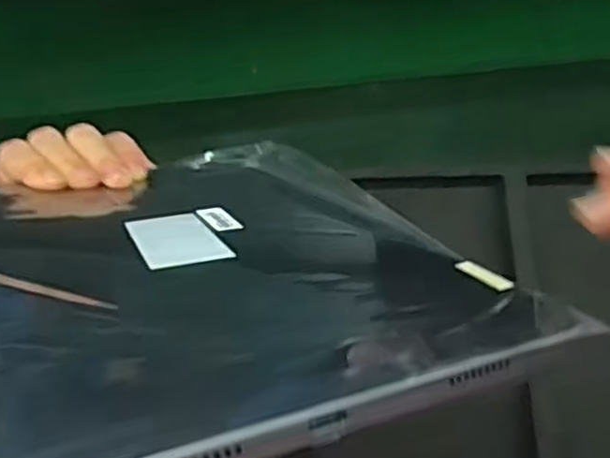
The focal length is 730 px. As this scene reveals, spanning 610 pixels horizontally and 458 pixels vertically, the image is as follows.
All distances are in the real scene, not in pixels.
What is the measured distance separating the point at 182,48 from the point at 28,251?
20.64 inches

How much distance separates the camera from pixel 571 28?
71.7 cm

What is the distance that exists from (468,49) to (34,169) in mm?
524

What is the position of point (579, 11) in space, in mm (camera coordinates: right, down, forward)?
(285, -227, 711)

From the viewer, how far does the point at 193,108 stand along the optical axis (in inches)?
29.91

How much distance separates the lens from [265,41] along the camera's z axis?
77.9cm

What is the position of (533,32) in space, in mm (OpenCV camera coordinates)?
(241, -209, 730)

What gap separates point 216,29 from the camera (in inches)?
30.57

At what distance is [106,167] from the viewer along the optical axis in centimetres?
36.3

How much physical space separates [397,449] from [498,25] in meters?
0.438

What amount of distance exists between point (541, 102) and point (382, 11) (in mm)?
203

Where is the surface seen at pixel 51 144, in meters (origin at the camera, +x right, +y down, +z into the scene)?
(-0.123, -0.044, 0.376)

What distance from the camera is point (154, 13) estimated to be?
0.768 m

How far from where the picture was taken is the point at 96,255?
0.286m

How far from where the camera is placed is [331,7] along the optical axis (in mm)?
779

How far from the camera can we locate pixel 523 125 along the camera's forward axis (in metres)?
0.692

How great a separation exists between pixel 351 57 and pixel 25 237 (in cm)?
54.1

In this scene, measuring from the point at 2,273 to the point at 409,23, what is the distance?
59.6 cm
